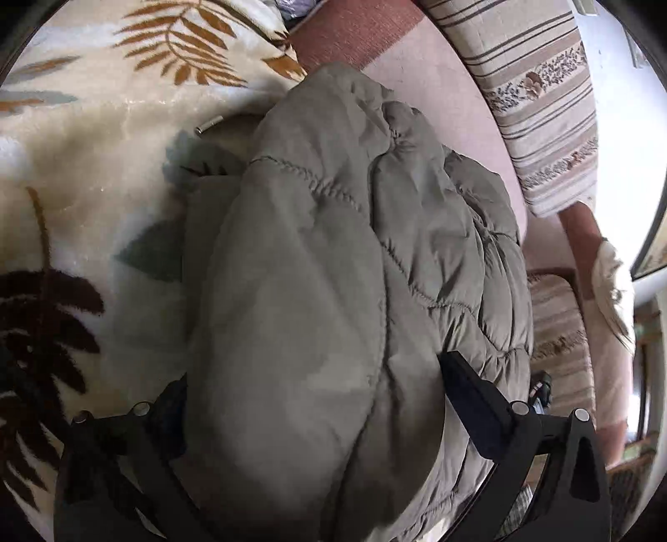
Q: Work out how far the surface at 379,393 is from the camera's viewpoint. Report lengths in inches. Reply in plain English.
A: The distance from the camera to the surface at 379,393 is 3.1 in.
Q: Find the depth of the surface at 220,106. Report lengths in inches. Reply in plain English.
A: The surface at 220,106 has a depth from the camera of 4.9 in.
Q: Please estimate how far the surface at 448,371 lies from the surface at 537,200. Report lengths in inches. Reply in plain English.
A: Between the surface at 448,371 and the surface at 537,200, the distance is 28.4 in.
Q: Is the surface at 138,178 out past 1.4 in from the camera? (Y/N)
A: Y.
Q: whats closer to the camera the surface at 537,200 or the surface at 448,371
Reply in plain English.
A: The surface at 537,200 and the surface at 448,371 differ in depth, and the closer of them is the surface at 448,371.
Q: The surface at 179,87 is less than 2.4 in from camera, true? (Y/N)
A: N.
